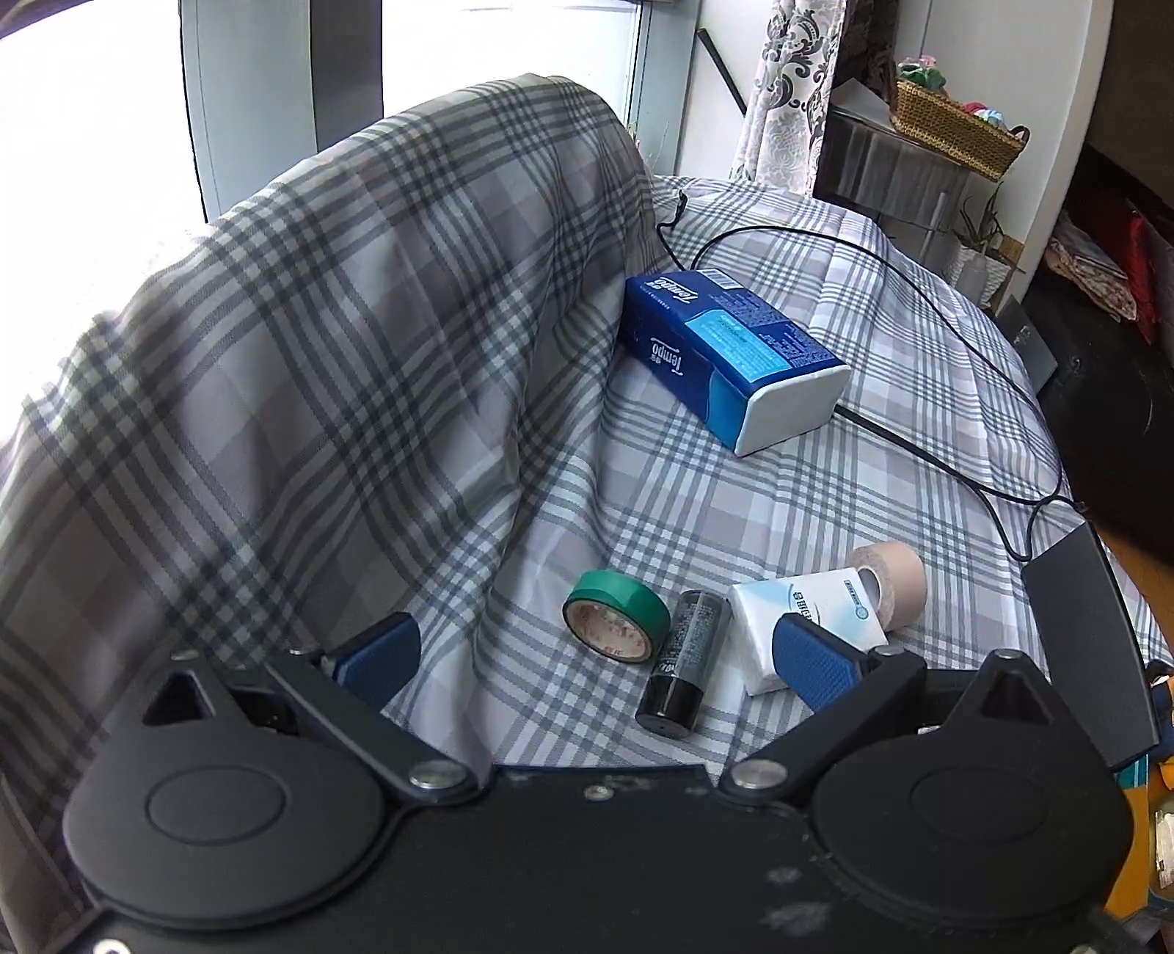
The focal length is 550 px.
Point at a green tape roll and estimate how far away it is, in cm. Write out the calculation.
Location: (617, 617)
Opposite edges: (574, 588), (661, 645)
Apparent size = √((661 - 574)² + (645 - 588)²) = 104 px
Physical size ≈ 4.6 cm
Distance from the camera = focal length · physical size / apparent size = 550 · 4.6 / 104 = 24.3 cm
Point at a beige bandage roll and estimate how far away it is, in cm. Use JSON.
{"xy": [890, 571], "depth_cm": 24.9}
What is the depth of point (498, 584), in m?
0.280
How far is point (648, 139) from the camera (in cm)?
117.3
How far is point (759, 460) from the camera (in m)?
0.362
